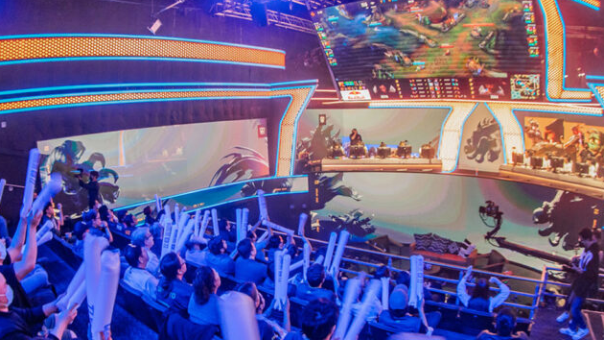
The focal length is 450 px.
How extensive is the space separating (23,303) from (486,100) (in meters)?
9.68

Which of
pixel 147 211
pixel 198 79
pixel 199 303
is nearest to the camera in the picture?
pixel 199 303

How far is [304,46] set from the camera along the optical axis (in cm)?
1203

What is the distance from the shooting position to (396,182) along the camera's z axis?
11.8m

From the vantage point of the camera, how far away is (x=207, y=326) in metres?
2.96

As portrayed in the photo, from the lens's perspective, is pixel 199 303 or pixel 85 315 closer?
pixel 199 303

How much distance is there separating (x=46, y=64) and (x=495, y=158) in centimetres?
978

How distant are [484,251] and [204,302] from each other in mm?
9143

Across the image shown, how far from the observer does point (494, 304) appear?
450 centimetres

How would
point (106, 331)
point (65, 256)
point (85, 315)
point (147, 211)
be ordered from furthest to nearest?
point (147, 211), point (65, 256), point (85, 315), point (106, 331)

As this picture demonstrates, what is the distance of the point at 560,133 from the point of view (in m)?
9.75

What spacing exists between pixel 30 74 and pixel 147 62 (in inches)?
90.2

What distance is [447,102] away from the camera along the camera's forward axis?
10925mm

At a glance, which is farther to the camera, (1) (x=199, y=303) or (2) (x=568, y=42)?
(2) (x=568, y=42)

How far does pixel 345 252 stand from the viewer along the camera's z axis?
440 inches

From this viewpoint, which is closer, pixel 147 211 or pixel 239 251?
pixel 239 251

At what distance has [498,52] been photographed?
904 cm

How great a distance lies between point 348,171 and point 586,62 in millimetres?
5812

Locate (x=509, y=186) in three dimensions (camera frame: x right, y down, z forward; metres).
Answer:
(4.60, 0.39, 10.34)

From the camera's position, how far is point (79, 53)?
8.55 metres

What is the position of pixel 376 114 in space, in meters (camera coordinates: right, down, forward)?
(1.99, -1.47, 12.55)

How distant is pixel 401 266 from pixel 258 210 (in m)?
4.03

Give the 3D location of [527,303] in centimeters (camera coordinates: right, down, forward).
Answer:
(489, 290, 998)
